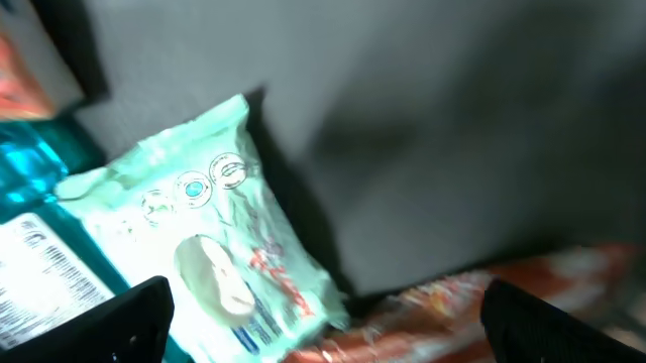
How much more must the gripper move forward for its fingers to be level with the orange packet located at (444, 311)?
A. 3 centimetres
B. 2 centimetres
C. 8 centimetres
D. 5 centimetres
D. 5 centimetres
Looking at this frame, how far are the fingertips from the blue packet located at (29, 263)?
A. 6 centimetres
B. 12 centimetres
B. 12 centimetres
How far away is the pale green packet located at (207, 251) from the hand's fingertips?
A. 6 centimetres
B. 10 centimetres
A. 6 centimetres
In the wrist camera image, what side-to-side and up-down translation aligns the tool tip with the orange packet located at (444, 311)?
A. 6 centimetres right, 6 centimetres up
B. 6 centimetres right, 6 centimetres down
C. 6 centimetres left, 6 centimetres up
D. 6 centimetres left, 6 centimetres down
B. 6 centimetres right, 6 centimetres down
